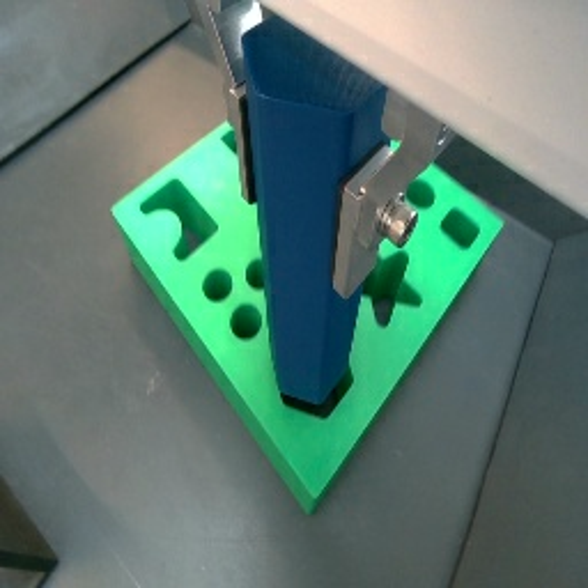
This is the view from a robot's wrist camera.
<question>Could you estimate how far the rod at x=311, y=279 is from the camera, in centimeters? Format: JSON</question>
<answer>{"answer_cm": 14.7}</answer>
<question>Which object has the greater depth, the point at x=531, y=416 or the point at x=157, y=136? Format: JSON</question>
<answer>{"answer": "point at x=157, y=136"}</answer>
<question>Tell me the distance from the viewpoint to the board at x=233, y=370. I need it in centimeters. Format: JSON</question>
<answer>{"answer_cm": 23.4}</answer>
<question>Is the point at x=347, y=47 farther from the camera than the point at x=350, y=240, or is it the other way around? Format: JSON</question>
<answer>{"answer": "point at x=350, y=240"}</answer>
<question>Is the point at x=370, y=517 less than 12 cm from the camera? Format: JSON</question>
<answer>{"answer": false}</answer>
